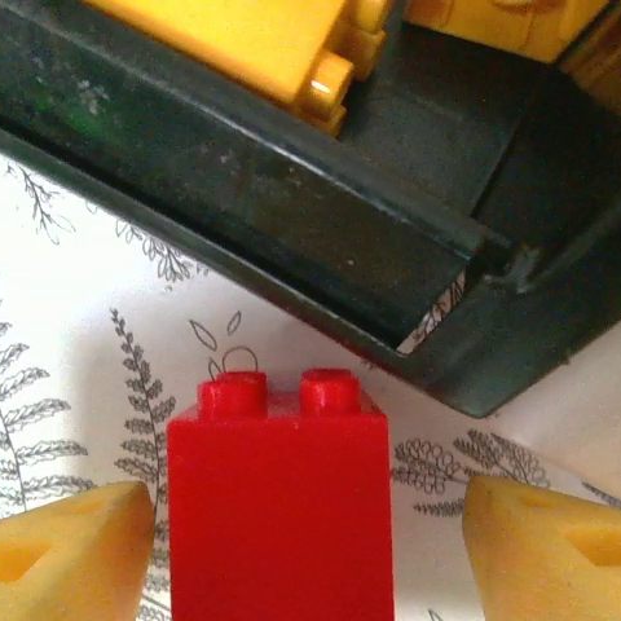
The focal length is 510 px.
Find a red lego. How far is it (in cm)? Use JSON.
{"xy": [280, 488], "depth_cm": 7.1}
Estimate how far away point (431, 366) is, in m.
0.07
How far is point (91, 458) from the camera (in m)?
0.10
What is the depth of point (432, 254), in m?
0.06
